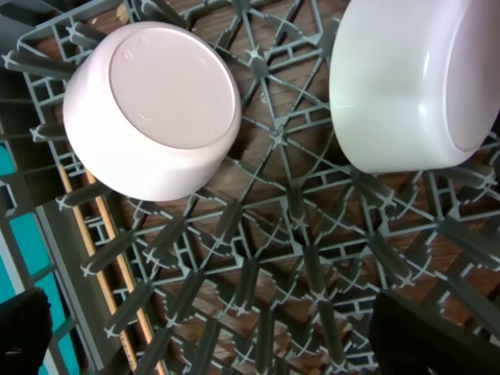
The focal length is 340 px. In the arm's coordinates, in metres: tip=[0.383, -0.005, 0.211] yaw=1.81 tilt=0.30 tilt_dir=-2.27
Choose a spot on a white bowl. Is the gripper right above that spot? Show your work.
White bowl: at (421, 83)
Where the gripper would land: (253, 181)
Gap right in the picture: about 0.082 m
Gap up in the picture: about 0.070 m
Picture right, in the arm's axes = (cos(yaw), sin(yaw)) = (cos(1.81), sin(1.81)) = (-0.237, 0.972)
Picture up, in the arm's axes = (-sin(yaw), cos(yaw)) = (-0.972, -0.237)
Move = gap right * picture right + gap up * picture up = 0.082 * (-0.237, 0.972) + 0.070 * (-0.972, -0.237) = (-0.087, 0.063) m
Goal = tip + move = (0.383, -0.005) + (-0.087, 0.063) = (0.296, 0.058) m
Length of the move = sqrt((-0.087)^2 + 0.063^2) = 0.107 m
Lined up (within 0.02 m)? 0.107 >= 0.02, so no
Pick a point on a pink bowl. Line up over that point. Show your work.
Pink bowl: at (152, 109)
Where the gripper would land: (253, 181)
Gap right in the picture: about -0.053 m
Gap up in the picture: about 0.058 m
Picture right, in the arm's axes = (cos(yaw), sin(yaw)) = (cos(1.81), sin(1.81)) = (-0.237, 0.972)
Picture up, in the arm's axes = (-sin(yaw), cos(yaw)) = (-0.972, -0.237)
Move = gap right * picture right + gap up * picture up = -0.053 * (-0.237, 0.972) + 0.058 * (-0.972, -0.237) = (-0.044, -0.065) m
Goal = tip + move = (0.383, -0.005) + (-0.044, -0.065) = (0.339, -0.070) m
Length of the move = sqrt((-0.044)^2 + (-0.065)^2) = 0.078 m
Lined up to begin with (within 0.02 m)? 0.078 >= 0.02, so no
